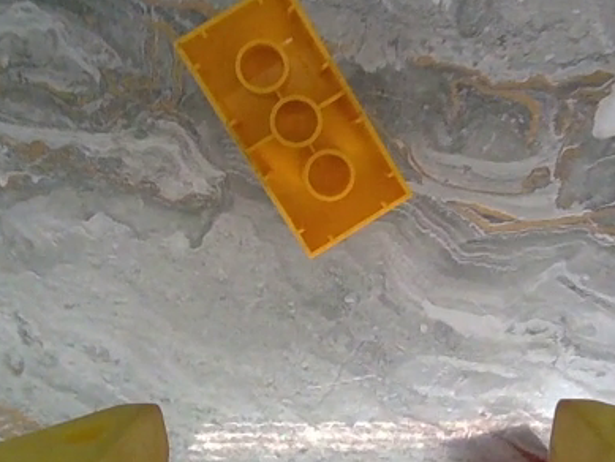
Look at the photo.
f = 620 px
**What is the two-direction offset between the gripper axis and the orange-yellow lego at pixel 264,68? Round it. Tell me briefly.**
2 centimetres to the left and 3 centimetres up, roughly.

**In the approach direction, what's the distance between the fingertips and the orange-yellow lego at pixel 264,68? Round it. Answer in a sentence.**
It's 9 centimetres.

